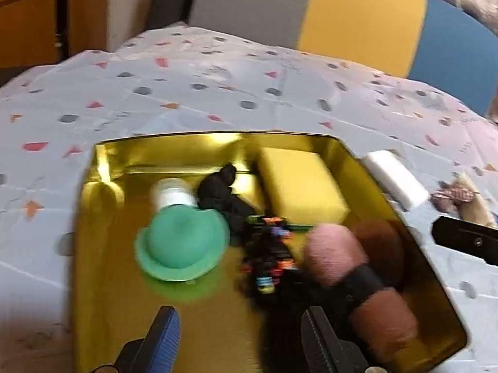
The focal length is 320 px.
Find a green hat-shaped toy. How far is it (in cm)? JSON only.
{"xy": [181, 243], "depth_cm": 23.6}
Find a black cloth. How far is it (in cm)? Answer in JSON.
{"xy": [219, 192], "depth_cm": 27.7}
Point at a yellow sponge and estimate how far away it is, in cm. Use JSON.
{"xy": [301, 184], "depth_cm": 30.4}
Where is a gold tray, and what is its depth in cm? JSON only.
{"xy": [104, 282], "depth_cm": 23.9}
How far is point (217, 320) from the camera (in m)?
0.235
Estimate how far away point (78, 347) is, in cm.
15.3
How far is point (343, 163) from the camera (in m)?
0.343
